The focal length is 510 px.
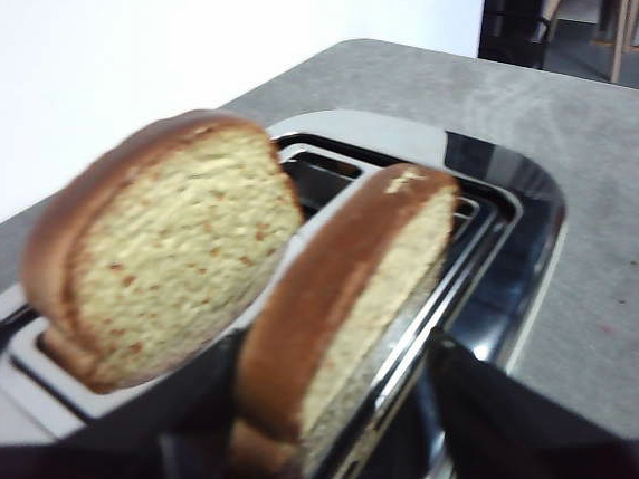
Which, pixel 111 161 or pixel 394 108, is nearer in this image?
pixel 111 161

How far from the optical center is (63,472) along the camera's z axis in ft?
0.197

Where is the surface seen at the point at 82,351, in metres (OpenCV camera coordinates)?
(-0.073, 0.034, 0.159)

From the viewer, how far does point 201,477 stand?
101mm

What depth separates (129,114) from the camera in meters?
0.626

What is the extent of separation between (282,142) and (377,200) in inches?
5.58

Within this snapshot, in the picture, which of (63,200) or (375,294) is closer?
(375,294)

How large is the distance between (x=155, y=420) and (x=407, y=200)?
8.4 cm

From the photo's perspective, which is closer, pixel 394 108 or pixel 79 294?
pixel 79 294

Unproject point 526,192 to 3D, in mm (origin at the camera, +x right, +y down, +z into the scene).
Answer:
(86, -19, 208)

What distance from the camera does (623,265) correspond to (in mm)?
423

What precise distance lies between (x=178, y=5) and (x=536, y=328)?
1.796 ft

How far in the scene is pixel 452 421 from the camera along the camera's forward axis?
0.111 m

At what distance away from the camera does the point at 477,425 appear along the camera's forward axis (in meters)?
0.097

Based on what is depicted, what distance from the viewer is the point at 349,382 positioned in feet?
0.470

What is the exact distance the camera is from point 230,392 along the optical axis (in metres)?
0.116

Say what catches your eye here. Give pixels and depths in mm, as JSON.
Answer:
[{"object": "bread", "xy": [345, 308], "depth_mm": 116}]

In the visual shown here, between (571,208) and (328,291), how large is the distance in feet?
1.464
